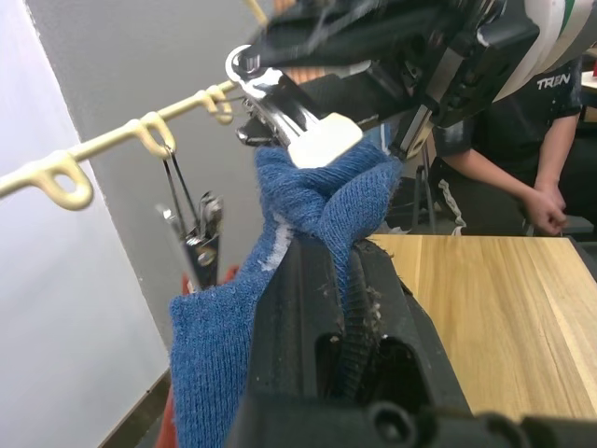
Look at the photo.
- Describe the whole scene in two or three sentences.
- A black robotic gripper holds a piece of blue knit fabric near a metal clip, with another black and white robot arm close by. A cream-coloured hanging bar with loops runs across the left side in front of a grey wall. On the right there is a wooden tabletop, and someone in dark clothing sits behind it.
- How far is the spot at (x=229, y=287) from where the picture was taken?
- 9.9 centimetres.
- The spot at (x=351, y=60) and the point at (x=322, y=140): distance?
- 2.5 centimetres.
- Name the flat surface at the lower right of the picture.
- It is a light brown wooden tabletop.
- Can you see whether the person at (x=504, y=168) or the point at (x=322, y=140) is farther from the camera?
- The person.
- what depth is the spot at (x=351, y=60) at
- 10.5 centimetres.
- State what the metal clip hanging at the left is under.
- The cream-coloured bar.
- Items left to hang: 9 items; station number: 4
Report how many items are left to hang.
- 9 items
